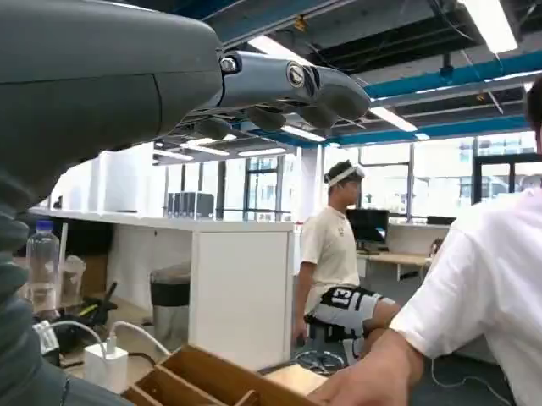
Pixel <168, 385> or pixel <372, 276>, farther from camera? Format: JSON
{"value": "pixel <372, 276>"}
How far away does pixel <417, 276> sit from the point where this was shot in m? Format: JSON
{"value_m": 2.24}
Camera-to-pixel <91, 315> range in m? Format: JSON
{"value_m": 0.64}
